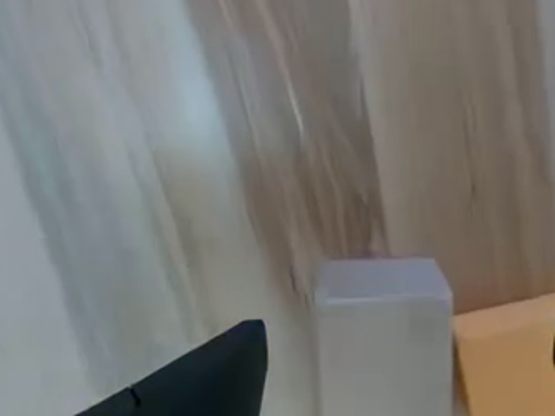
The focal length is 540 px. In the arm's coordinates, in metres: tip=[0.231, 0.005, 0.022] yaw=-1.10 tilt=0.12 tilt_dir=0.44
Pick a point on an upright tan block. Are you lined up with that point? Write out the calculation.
Upright tan block: at (382, 381)
Going straight down, the gripper lands at: (406, 326)
Gap right in the image ≈ -0.006 m
Gap up in the image ≈ -0.014 m
Image right, in the arm's axes = (cos(yaw), sin(yaw)) = (cos(-1.10), sin(-1.10)) = (0.454, -0.891)
Image up, in the arm's axes = (-sin(yaw), cos(yaw)) = (0.891, 0.454)
Move = gap right × image right + gap up × image up = -0.006 × (0.454, -0.891) + (-0.014) × (0.891, 0.454) = (-0.015, -0.001) m
Goal = tip + move = (0.231, 0.005) + (-0.015, -0.001) = (0.216, 0.004) m
Distance to move = √((-0.015)² + (-0.001)²) = 0.015 m
Lined up (within 0.02 m)? 0.015 < 0.02, so yes
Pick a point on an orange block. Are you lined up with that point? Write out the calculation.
Orange block: at (517, 363)
Going straight down, the gripper lands at: (406, 326)
Gap right in the image ≈ 0.029 m
Gap up in the image ≈ -0.016 m
Image right, in the arm's axes = (cos(yaw), sin(yaw)) = (cos(-1.10), sin(-1.10)) = (0.454, -0.891)
Image up, in the arm's axes = (-sin(yaw), cos(yaw)) = (0.891, 0.454)
Move = gap right × image right + gap up × image up = 0.029 × (0.454, -0.891) + (-0.016) × (0.891, 0.454) = (-0.001, -0.033) m
Goal = tip + move = (0.231, 0.005) + (-0.001, -0.033) = (0.230, -0.028) m
Distance to move = √((-0.001)² + (-0.033)²) = 0.033 m
Lined up (within 0.02 m)? 0.033 ≥ 0.02, so no
